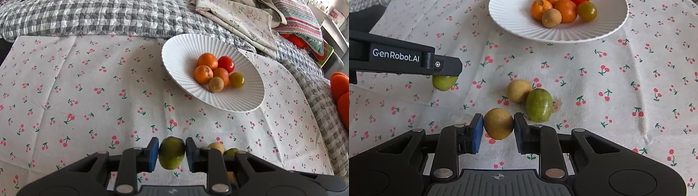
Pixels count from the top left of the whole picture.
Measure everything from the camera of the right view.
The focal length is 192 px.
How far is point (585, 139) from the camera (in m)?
0.077
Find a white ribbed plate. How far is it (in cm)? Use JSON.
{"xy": [514, 7], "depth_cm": 30.2}
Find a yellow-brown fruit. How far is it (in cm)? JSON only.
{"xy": [498, 124], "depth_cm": 12.7}
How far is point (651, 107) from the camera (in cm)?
16.3
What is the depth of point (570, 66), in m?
0.229
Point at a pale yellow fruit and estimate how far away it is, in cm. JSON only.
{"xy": [519, 91], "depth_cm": 20.3}
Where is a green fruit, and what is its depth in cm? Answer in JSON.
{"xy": [539, 105], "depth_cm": 18.3}
